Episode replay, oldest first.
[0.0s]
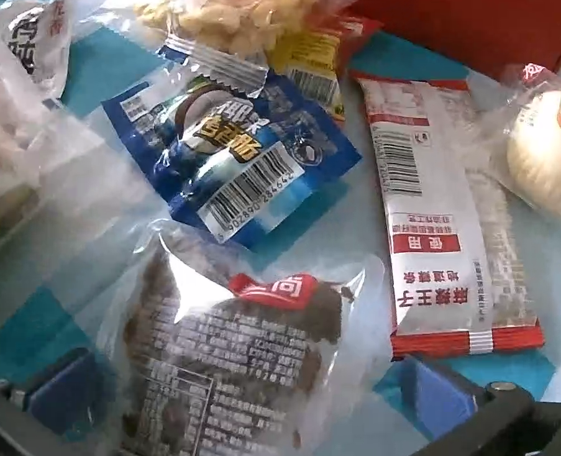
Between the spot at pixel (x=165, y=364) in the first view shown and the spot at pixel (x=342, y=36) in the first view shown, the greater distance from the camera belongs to the spot at pixel (x=342, y=36) in the first view shown.
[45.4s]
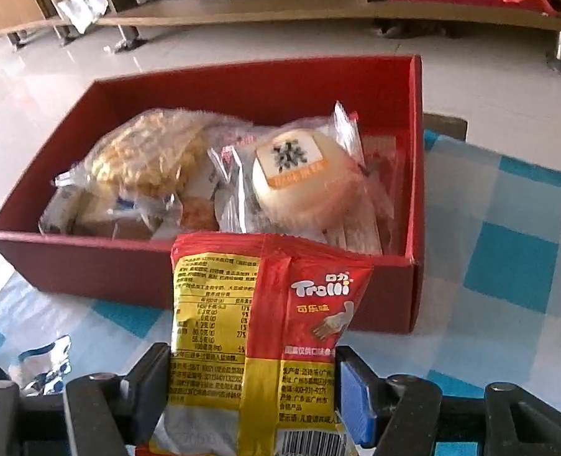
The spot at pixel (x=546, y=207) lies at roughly 28.6 cm from the camera.
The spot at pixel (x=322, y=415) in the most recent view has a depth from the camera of 12.3 cm.
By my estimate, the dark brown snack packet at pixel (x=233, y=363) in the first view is 13.6 cm from the camera.
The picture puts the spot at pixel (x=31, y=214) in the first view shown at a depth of 16.0 cm.
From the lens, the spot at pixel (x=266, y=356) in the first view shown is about 13.7 cm away.
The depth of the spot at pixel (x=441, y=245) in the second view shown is 28.5 cm.
